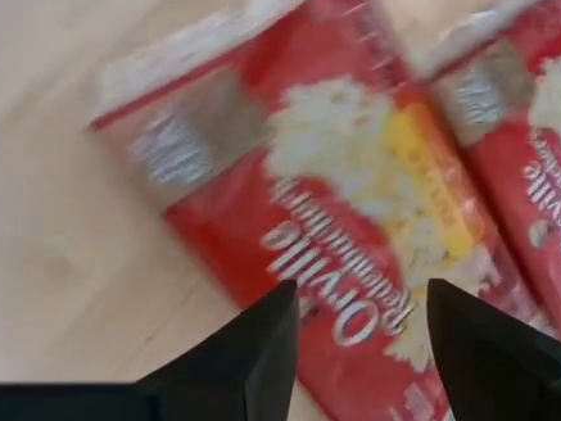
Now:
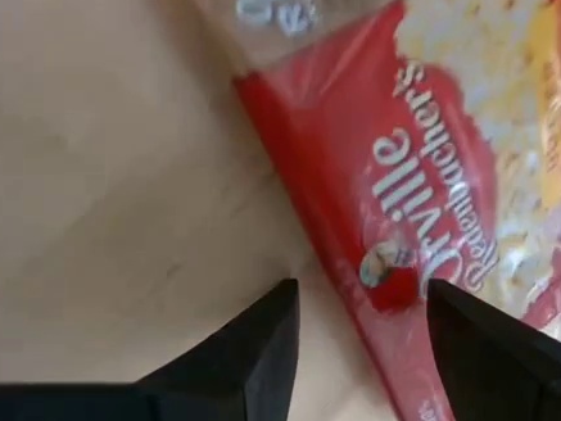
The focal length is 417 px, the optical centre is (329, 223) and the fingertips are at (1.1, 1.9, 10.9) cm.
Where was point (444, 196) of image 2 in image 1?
[340, 262]
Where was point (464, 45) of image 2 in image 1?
[327, 157]
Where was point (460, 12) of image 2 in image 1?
[316, 138]
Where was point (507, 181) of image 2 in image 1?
[403, 242]
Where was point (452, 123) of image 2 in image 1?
[333, 210]
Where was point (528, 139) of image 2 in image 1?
[414, 208]
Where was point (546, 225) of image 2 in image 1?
[462, 270]
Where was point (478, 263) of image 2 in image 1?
[394, 310]
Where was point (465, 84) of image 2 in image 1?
[337, 181]
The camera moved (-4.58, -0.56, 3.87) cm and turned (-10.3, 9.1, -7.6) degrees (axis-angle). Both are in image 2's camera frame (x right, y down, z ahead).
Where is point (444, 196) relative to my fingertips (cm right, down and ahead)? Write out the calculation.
Same point in image 1: (340, 262)
Lens distortion: small
With the camera's turn undone = (340, 262) rotated by (10.3, -9.1, 7.6) degrees = (273, 184)
Parallax in x = 273 - 444 = -171 px
Pixels from centre = 273 - 329 = -56 px
Depth = (focal length × move right - pixels from centre × move ahead) / parallax = (417 × (-4.58) - (-56) × 3.87) / (-171) = (-1909.86 - (-216.72)) / (-171) = -1693.14 / (-171) = 9.9 cm
Right of the camera = (x - centre x) × depth / focal length = (444 - 329) × 9.9 / 417 = 2.7 cm
Down from the camera = (y - centre y) × depth / focal length = (196 - 223) × 9.9 / 417 = -0.6 cm
Offset = (right, down, depth) - fingertips = (2.7, -0.6, 9.9) - (1.1, 1.9, 10.9) = (1.6, -2.5, -1.0) cm
If I closed now, would that point be between the fingertips? no
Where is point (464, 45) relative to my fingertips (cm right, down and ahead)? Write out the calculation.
Same point in image 1: (327, 157)
Lens distortion: small
With the camera's turn undone = (327, 157) rotated by (10.3, -9.1, 7.6) degrees = (273, 72)
Parallax in x = 273 - 464 = -191 px
Pixels from centre = 273 - 329 = -56 px
Depth = (focal length × move right - pixels from centre × move ahead) / parallax = (417 × (-4.58) - (-56) × 3.87) / (-191) = (-1909.86 - (-216.72)) / (-191) = -1693.14 / (-191) = 8.9 cm
Right of the camera = (x - centre x) × depth / focal length = (464 - 329) × 8.9 / 417 = 2.9 cm
Down from the camera = (y - centre y) × depth / focal length = (45 - 223) × 8.9 / 417 = -3.8 cm
Offset = (right, down, depth) - fingertips = (2.9, -3.8, 8.9) - (1.1, 1.9, 10.9) = (1.8, -5.7, -2.0) cm
If I closed now, would that point be between the fingertips? no
